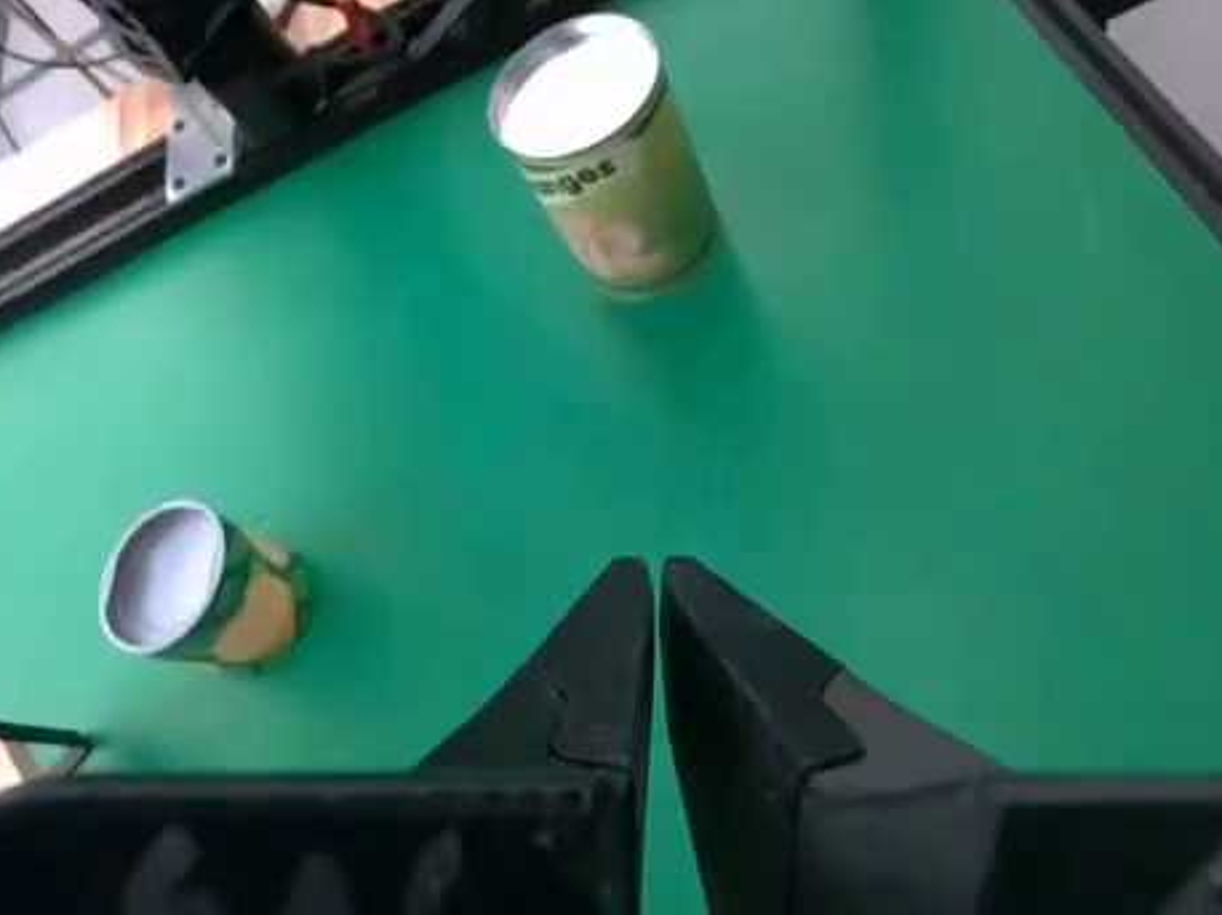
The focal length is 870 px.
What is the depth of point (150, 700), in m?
0.396
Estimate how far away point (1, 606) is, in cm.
45.8
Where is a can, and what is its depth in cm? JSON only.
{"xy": [582, 116], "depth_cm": 30.7}
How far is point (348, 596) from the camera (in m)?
0.381
